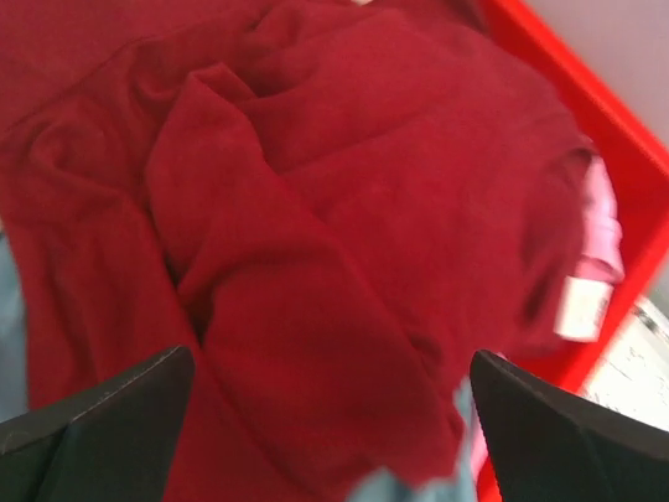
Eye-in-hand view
**Question:** farther from the fingertips — the red cloth at pixel <233, 185> or the red plastic basket at pixel <654, 186>?
**Answer:** red plastic basket

**Question:** To back the gripper away from the white label at pixel <585, 298> along the image's horizontal axis, should it move left or right?
**Answer:** left

**Question:** The white label at pixel <585, 298> stays where it is. Does the red plastic basket at pixel <654, 186> need to move up or down in the image to get there?
**Answer:** down

